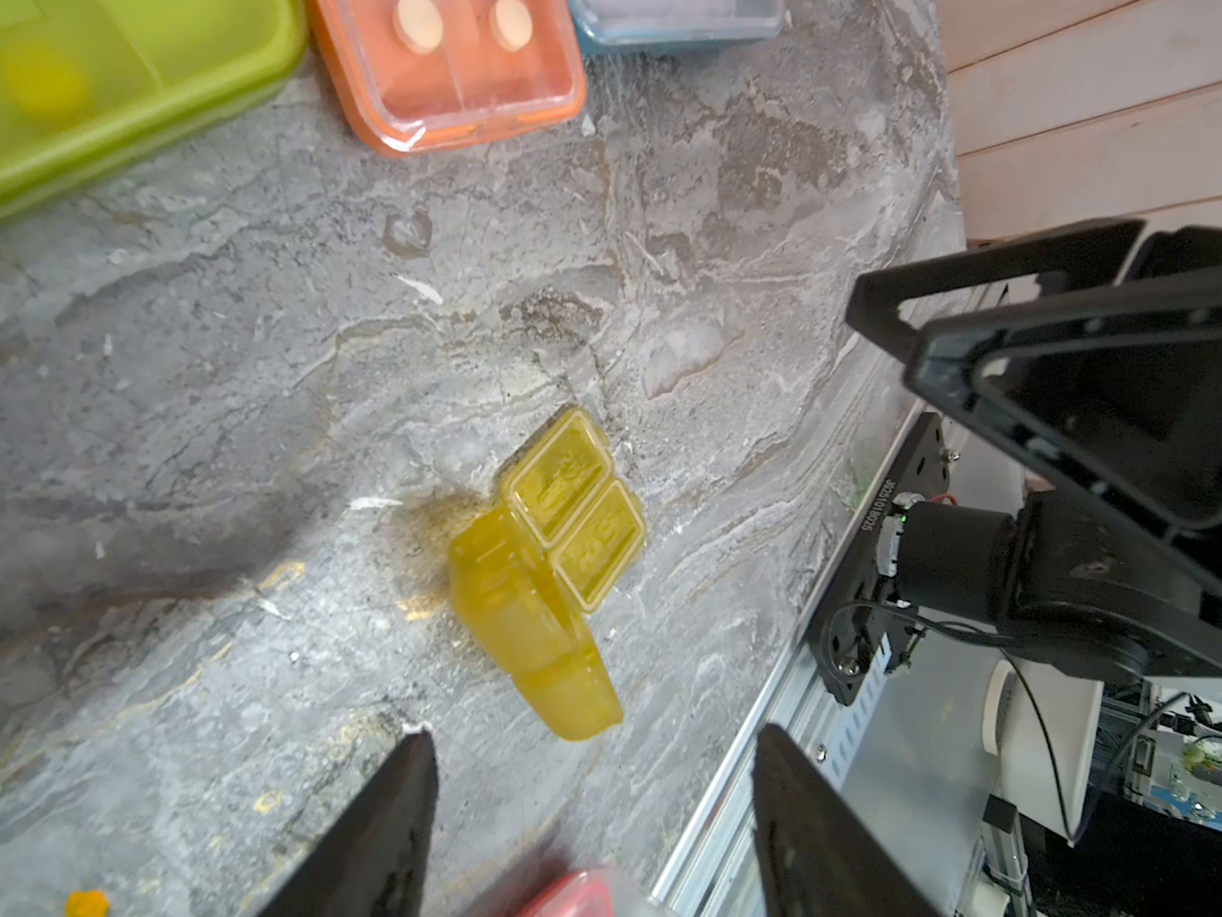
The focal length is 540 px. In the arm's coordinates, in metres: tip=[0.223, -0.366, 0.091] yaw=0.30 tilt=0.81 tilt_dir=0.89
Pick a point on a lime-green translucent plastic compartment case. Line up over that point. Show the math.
Lime-green translucent plastic compartment case: pixel (21, 65)
Going straight down, the gripper lands at: (416, 624)
Offset right in the image ~ -0.070 m
Offset up in the image ~ 0.104 m
Image right, in the arm's axes = (cos(yaw), sin(yaw)) = (cos(0.30), sin(0.30)) = (0.955, 0.296)
Image up, in the arm's axes = (-sin(yaw), cos(yaw)) = (-0.296, 0.955)
Move = offset right * image right + offset up * image up = -0.070 * (0.955, 0.296) + 0.104 * (-0.296, 0.955) = (-0.098, 0.079) m
Target = tip + move = (0.223, -0.366) + (-0.098, 0.079) = (0.125, -0.287) m
Distance to move = sqrt((-0.098)**2 + 0.079**2) = 0.126 m
Lined up before the move (within 0.02 m)? 0.126 >= 0.02, so no
